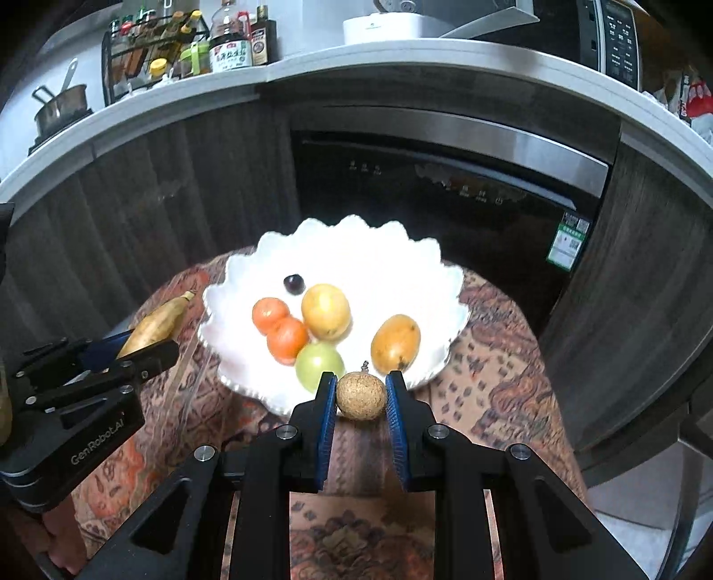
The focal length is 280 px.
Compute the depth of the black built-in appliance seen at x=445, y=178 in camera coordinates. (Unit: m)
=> around 0.382m
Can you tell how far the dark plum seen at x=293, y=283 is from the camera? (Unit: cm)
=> around 34.9cm
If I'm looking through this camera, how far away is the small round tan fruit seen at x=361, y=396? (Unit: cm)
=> around 11.0cm
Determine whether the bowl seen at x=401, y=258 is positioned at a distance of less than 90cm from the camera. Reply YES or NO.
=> YES
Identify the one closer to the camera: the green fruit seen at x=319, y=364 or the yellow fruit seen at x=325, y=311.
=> the green fruit
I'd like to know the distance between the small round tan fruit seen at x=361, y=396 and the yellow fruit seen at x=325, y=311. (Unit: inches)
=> around 6.9in
